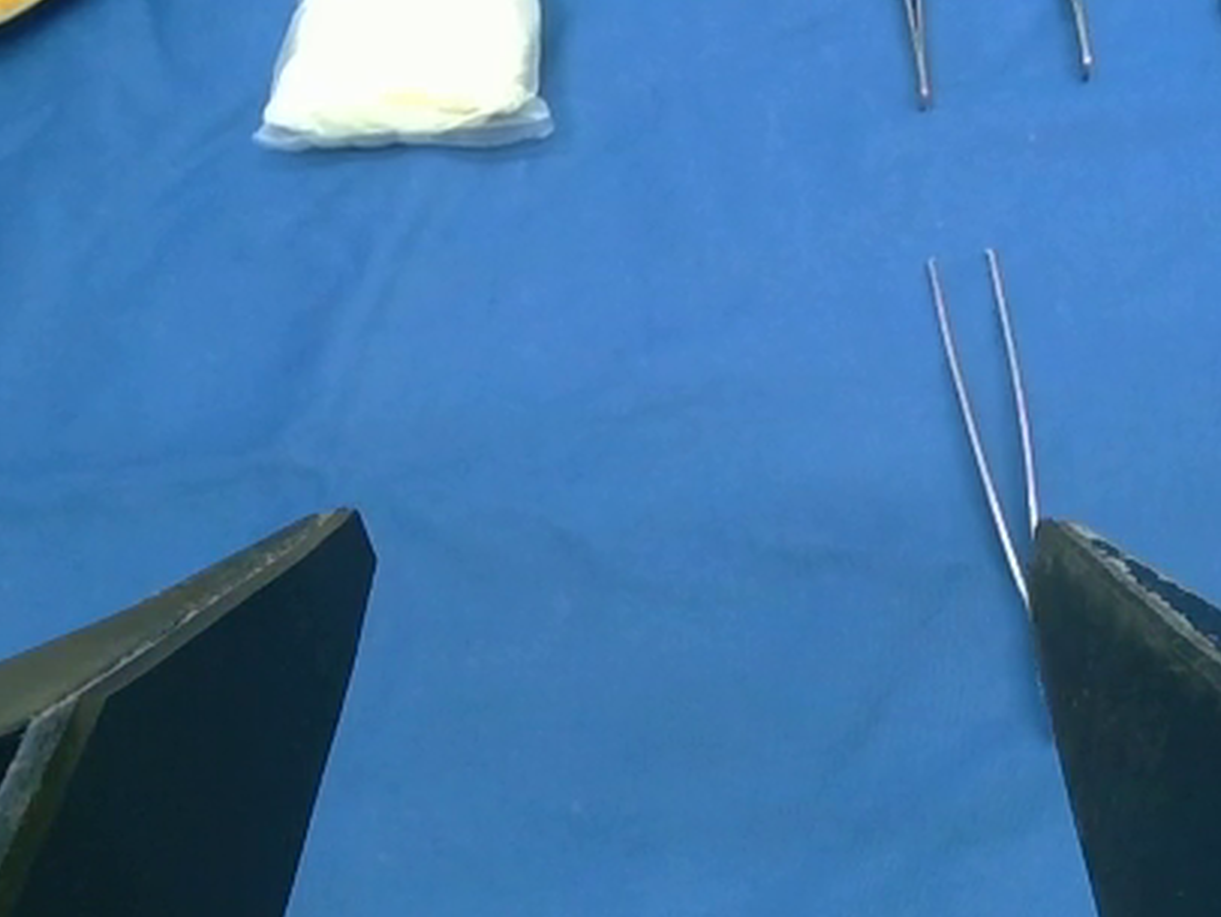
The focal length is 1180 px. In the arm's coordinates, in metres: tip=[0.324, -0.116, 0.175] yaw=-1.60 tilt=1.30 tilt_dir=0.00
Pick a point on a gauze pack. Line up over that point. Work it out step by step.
Gauze pack: pixel (416, 22)
Spot straight below the gripper: (785, 732)
Gap right in the picture: about -0.108 m
Gap up in the picture: about 0.205 m
Picture right, in the arm's axes = (cos(yaw), sin(yaw)) = (cos(-1.60), sin(-1.60)) = (-0.029, -1.000)
Picture up, in the arm's axes = (-sin(yaw), cos(yaw)) = (1.000, -0.029)
Move = gap right * picture right + gap up * picture up = -0.108 * (-0.029, -1.000) + 0.205 * (1.000, -0.029) = (0.208, 0.102) m
Target = tip + move = (0.324, -0.116) + (0.208, 0.102) = (0.532, -0.014) m
Distance to move = sqrt(0.208^2 + 0.102^2) = 0.232 m
Lined up before the move (within 0.02 m)? 0.232 >= 0.02, so no
